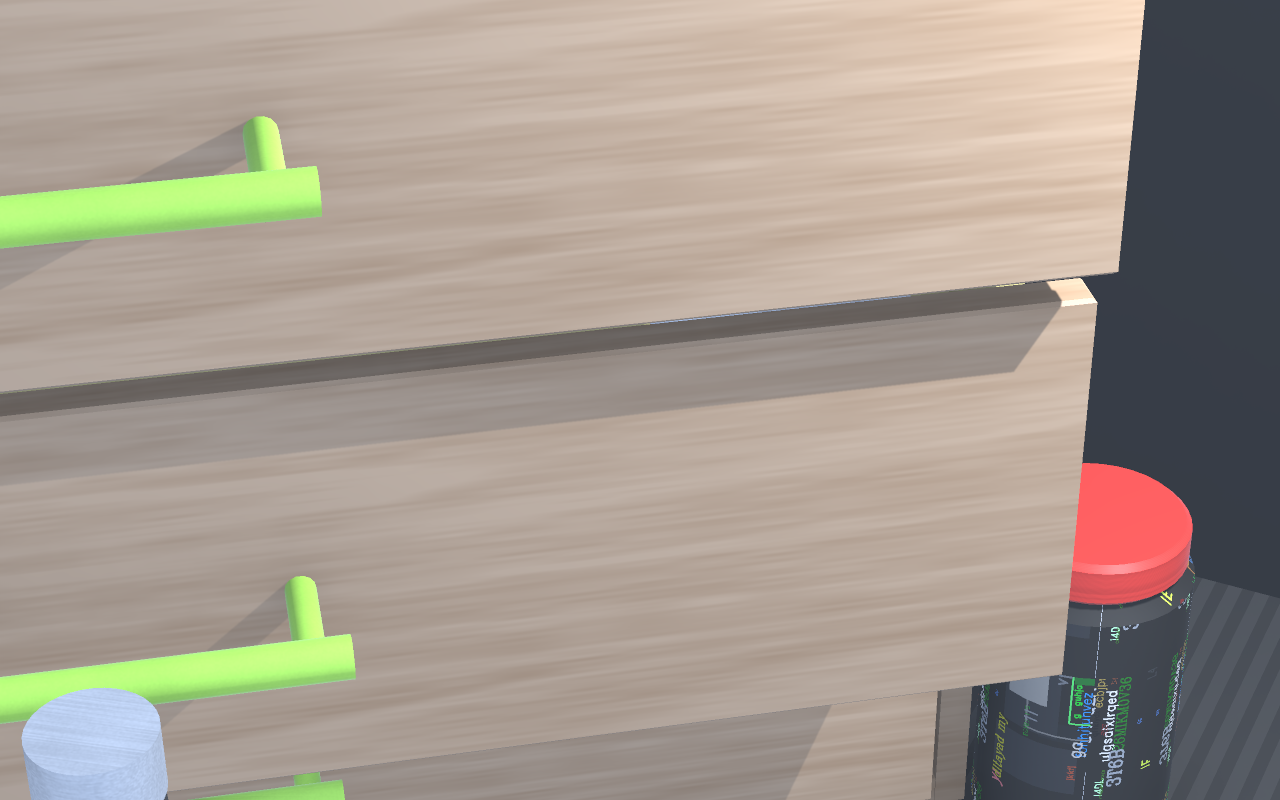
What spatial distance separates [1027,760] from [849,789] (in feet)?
0.205

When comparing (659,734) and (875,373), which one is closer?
(875,373)

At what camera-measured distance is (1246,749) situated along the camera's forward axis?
952mm

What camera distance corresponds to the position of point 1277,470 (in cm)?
227.6

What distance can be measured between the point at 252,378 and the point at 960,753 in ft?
1.146

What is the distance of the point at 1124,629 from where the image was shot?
2.757ft

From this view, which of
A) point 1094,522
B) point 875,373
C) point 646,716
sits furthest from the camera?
point 1094,522

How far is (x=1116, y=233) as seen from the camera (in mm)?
666

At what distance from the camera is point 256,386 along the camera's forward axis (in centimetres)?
65.8

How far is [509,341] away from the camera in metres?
0.675

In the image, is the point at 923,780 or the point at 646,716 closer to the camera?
the point at 646,716

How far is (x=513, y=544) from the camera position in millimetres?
695

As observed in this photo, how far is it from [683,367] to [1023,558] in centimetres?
11.6

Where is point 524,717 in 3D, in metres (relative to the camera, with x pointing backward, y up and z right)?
(-0.725, -0.084, -0.030)

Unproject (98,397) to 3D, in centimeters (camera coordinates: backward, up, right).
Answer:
(-65.5, 0.1, -12.9)

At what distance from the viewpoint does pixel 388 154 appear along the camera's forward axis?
617 millimetres

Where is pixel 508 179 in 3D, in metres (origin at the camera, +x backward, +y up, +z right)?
(-0.626, 0.050, -0.030)

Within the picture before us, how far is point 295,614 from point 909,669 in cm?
17.2

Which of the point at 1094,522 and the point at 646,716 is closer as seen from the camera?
the point at 646,716

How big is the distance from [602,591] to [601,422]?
0.052 m

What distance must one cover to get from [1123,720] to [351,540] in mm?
291

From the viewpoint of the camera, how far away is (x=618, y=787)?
0.883m

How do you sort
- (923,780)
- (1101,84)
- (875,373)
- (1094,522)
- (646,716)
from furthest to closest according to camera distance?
(923,780), (1094,522), (646,716), (875,373), (1101,84)
